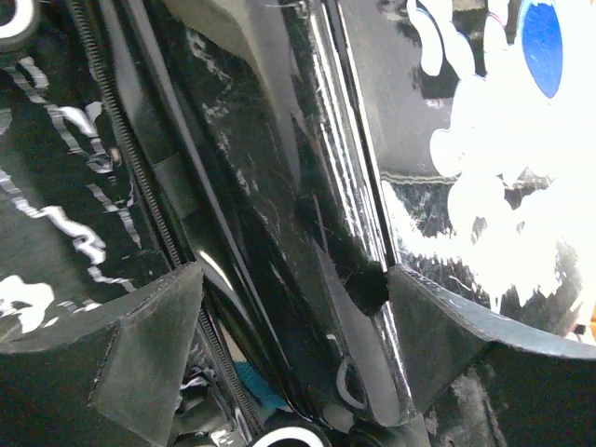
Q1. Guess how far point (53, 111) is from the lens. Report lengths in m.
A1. Roughly 0.252 meters

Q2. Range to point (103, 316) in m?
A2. Roughly 0.088 meters

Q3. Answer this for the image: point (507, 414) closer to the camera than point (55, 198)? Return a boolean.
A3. True

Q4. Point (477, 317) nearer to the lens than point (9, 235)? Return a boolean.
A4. True

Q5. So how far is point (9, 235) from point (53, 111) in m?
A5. Roughly 0.090 meters

